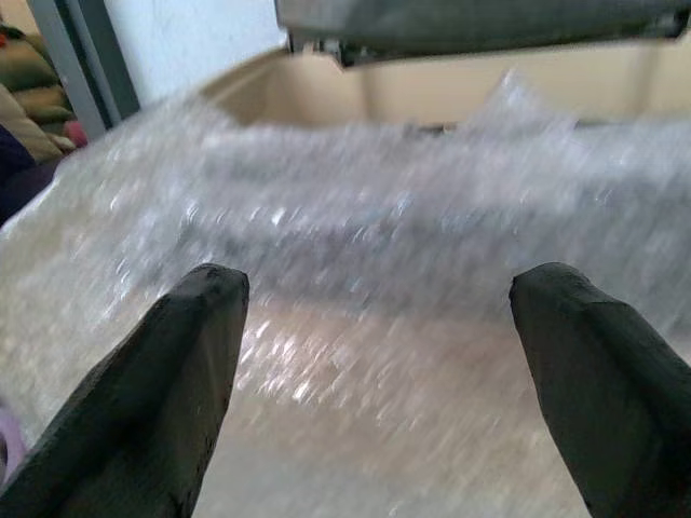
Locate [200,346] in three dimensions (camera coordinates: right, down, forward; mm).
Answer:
(-24, 15, 71)

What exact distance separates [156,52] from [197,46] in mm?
73

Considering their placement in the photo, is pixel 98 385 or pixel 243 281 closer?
pixel 98 385

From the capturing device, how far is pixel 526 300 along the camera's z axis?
9.4 cm

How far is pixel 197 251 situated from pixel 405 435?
0.10 metres

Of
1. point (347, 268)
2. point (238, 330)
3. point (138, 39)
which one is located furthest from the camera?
point (138, 39)

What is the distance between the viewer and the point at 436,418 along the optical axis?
0.478 ft

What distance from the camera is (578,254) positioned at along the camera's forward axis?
0.382 ft

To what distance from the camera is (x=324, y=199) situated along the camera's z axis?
0.14 metres

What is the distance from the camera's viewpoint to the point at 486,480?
0.15 m

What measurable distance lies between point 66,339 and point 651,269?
0.659 ft

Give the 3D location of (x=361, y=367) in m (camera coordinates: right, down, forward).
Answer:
(0.005, 0.038, 0.146)

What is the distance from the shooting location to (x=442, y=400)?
14.3 centimetres

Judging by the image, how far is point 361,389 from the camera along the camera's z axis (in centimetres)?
14.8

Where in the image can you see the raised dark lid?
[474, 23]

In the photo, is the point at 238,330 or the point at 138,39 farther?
the point at 138,39

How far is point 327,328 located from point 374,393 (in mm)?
28

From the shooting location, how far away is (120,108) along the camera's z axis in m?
0.73
